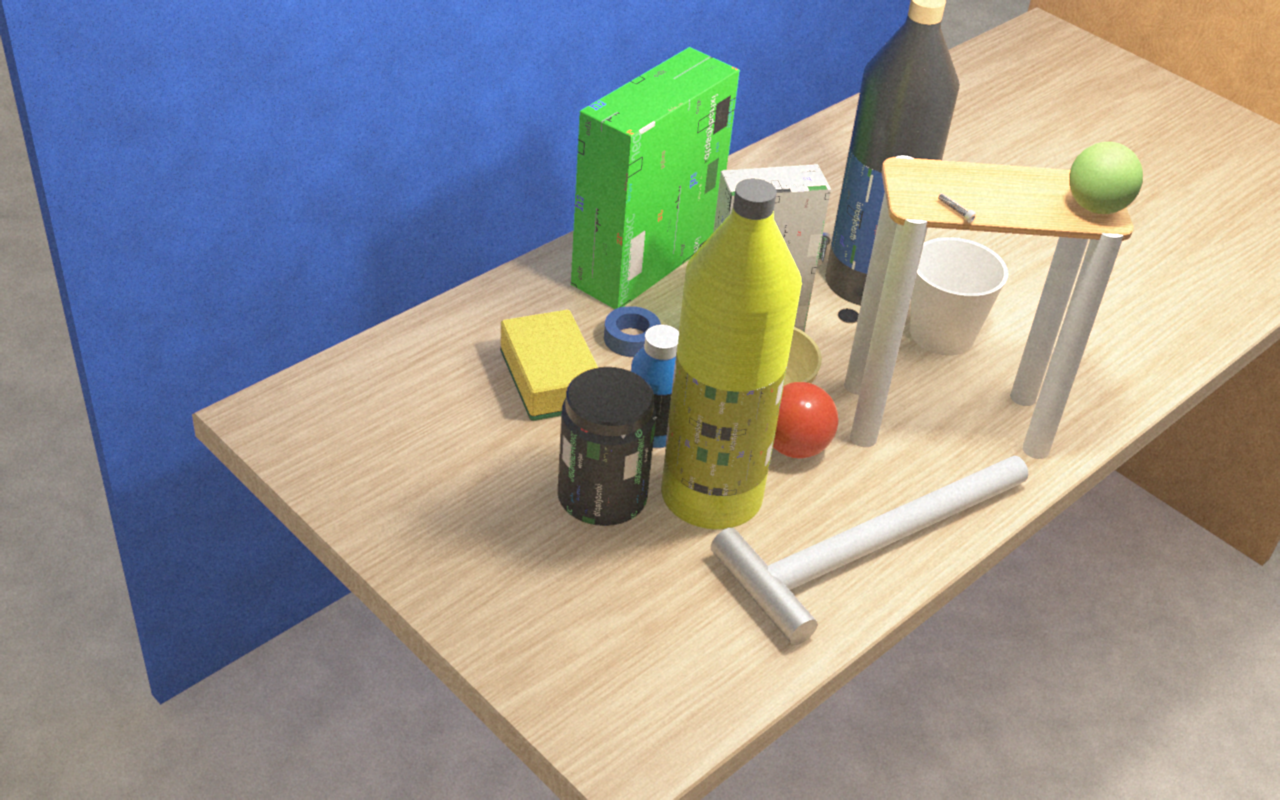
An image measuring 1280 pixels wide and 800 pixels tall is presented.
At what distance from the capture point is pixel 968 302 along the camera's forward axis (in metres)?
1.424

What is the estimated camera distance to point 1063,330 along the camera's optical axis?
1294 millimetres

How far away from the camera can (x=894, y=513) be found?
1.283m

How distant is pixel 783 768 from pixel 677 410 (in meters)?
0.762

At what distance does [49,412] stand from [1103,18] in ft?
5.048

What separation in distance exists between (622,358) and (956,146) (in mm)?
553

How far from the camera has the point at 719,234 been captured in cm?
113.7

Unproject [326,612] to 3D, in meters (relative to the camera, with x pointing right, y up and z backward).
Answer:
(-0.400, -0.271, -1.973)

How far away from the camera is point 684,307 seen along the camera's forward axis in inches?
46.23

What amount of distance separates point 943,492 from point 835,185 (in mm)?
494

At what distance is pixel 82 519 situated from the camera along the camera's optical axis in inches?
81.12

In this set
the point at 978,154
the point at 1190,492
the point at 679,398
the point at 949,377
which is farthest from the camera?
the point at 1190,492

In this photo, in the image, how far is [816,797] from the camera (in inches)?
71.60

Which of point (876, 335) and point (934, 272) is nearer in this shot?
point (876, 335)

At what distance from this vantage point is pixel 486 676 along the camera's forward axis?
3.808 feet

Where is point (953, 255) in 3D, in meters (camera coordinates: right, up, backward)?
(0.302, 0.139, -1.489)

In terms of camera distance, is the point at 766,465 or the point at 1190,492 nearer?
the point at 766,465
